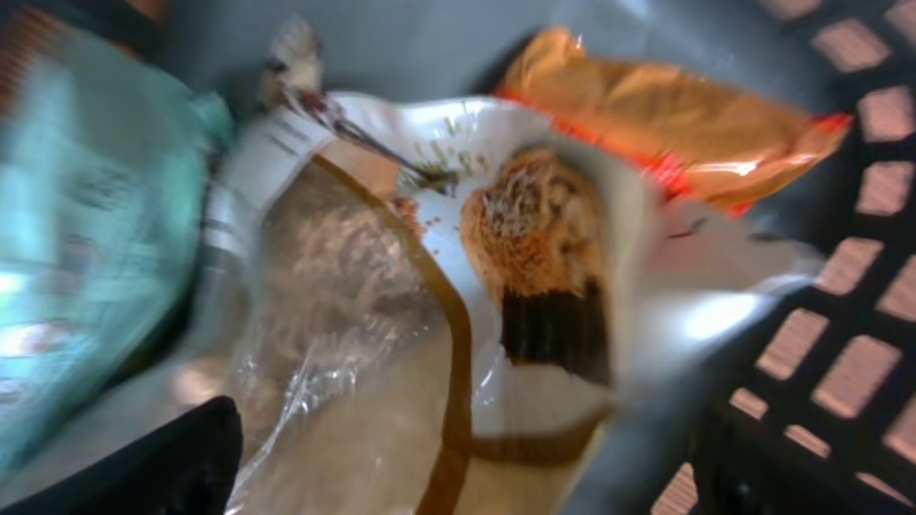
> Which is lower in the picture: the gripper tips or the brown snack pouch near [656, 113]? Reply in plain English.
The gripper tips are lower in the picture.
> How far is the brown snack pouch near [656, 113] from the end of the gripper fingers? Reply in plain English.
I'd put it at 104 millimetres.
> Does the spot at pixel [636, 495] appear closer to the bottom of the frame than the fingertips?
Yes.
